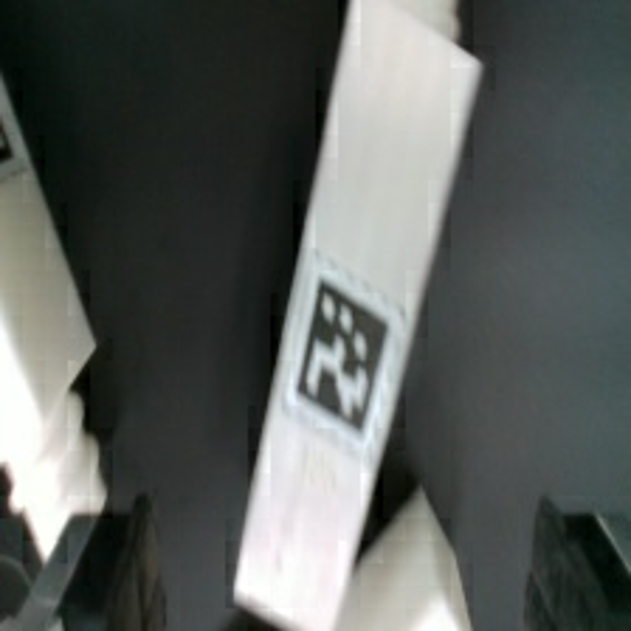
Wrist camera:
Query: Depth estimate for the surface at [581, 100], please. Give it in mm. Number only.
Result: 137
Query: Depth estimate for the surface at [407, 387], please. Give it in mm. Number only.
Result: 154
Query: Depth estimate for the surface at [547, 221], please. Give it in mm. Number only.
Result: 144
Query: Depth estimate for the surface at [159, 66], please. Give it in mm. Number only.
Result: 137
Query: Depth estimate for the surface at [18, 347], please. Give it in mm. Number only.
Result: 121
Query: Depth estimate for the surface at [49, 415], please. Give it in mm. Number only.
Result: 126
